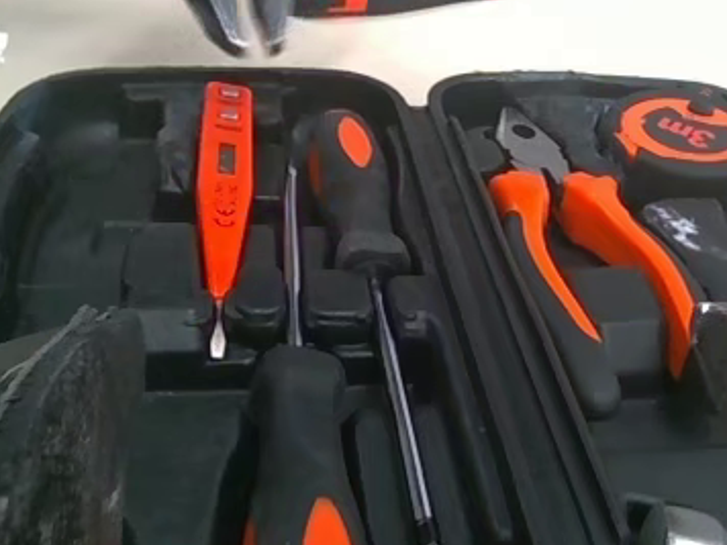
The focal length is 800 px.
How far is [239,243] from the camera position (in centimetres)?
23.6

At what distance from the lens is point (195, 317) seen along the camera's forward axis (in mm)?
211

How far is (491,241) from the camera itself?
23.6 cm

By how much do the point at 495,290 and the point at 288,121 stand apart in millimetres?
118

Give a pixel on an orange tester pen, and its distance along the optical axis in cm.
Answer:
(221, 194), 24.9 cm

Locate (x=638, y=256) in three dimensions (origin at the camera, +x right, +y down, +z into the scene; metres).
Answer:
(0.082, -0.005, 0.239)

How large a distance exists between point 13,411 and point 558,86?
29.0cm

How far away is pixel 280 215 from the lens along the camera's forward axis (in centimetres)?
25.5

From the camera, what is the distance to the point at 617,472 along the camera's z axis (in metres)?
0.187

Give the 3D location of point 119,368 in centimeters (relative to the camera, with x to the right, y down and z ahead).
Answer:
(-2.7, 1.1, 9.0)

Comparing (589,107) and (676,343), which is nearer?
(676,343)

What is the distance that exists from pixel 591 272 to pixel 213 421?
11.6cm

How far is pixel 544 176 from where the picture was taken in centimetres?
27.8

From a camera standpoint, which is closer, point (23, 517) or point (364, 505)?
point (23, 517)

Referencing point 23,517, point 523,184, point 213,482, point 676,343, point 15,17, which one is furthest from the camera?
point 15,17

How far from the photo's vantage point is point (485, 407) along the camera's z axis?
0.188 m

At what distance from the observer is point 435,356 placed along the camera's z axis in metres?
0.207

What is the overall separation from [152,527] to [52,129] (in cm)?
17.6
